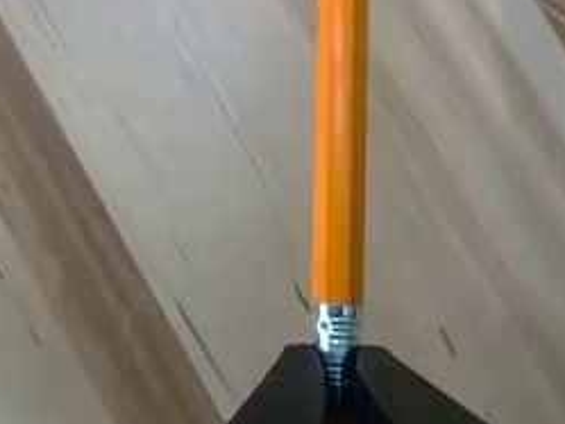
closest to lens, the metal ferrule at pixel (336,325) or the spot at (266,116): The metal ferrule at pixel (336,325)
closest to lens, the pencil at pixel (339,71) or the spot at (287,200): The pencil at pixel (339,71)
the spot at (420,418) distance from viewpoint: 0.077 m
range to the spot at (307,26): 0.137 m
range to the spot at (132,225): 0.136 m
the spot at (7,141) z distance from camera: 0.138 m
